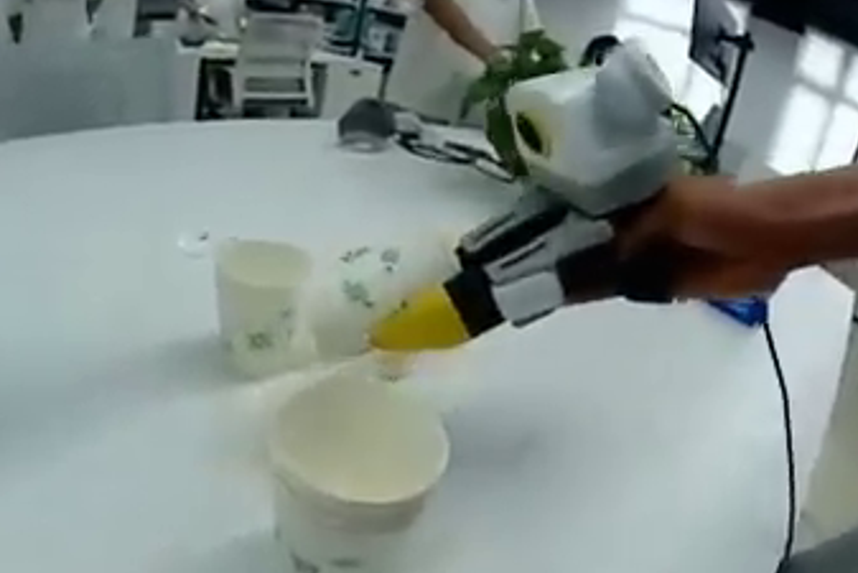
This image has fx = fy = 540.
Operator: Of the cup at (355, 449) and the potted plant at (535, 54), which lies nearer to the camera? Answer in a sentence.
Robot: Of the two, the cup at (355, 449) and the potted plant at (535, 54), the one nearest the camera is the cup.
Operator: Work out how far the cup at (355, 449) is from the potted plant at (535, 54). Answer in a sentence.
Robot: A string stretched from the cup at (355, 449) to the potted plant at (535, 54) would measure 802 mm.
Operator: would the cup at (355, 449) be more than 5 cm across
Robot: Yes.
